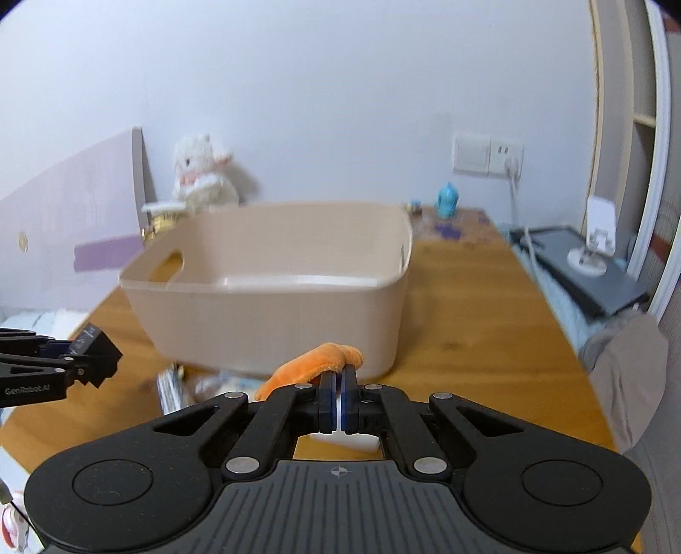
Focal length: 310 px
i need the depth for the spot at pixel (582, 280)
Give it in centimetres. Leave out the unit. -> 48.1
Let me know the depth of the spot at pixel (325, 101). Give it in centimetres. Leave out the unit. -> 59.9
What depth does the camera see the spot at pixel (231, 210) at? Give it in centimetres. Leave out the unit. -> 41.1
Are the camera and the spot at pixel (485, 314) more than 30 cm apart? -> Yes
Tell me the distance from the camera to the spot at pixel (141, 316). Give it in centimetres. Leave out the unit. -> 28.4
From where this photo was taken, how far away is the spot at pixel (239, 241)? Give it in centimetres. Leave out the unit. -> 43.6
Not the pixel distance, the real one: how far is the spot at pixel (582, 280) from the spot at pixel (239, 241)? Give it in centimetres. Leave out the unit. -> 61.4
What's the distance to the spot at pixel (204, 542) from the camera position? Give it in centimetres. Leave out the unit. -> 3.5
